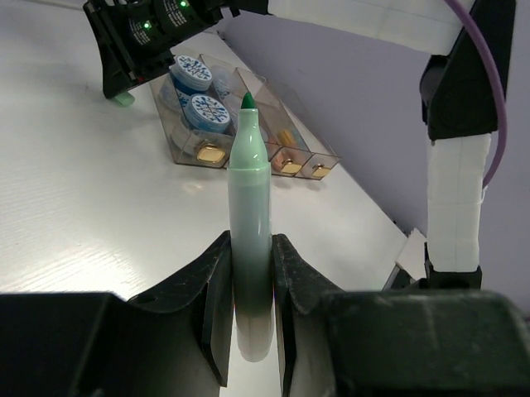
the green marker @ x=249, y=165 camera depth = 11.0 cm
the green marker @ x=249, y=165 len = 10.5 cm
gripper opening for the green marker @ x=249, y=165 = 1.5 cm
